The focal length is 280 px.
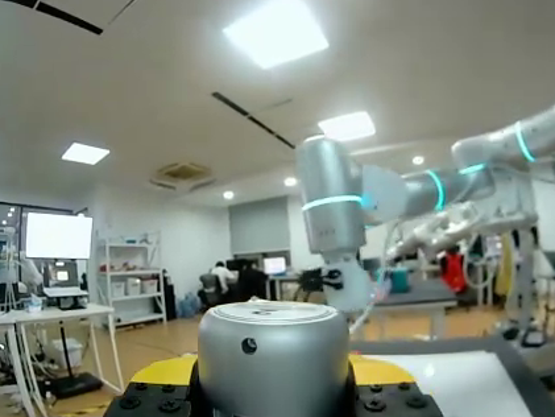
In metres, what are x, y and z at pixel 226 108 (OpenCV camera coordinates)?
(-0.541, -1.068, 2.815)

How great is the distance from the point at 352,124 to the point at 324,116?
408 mm

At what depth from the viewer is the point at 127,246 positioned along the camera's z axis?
4324mm

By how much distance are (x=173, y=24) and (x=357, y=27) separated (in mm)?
1341

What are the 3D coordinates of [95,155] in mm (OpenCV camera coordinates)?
(-2503, -805, 3238)

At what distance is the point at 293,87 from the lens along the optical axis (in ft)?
8.35

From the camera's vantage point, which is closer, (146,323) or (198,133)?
(198,133)

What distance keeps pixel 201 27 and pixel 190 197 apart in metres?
4.12

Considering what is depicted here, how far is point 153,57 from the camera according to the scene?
1876mm

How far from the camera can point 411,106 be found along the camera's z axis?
9.207 ft

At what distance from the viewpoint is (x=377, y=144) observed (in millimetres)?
3837

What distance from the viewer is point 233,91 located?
252.6 centimetres

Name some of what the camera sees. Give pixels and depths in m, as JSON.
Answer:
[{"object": "probe", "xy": [272, 413], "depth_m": 0.063}]

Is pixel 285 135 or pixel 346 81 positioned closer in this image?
pixel 346 81

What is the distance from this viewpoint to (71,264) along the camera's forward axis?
6.051ft

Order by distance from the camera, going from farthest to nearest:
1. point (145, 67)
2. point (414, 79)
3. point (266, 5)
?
point (414, 79)
point (145, 67)
point (266, 5)

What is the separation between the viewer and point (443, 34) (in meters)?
1.65

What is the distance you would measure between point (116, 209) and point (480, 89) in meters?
5.77
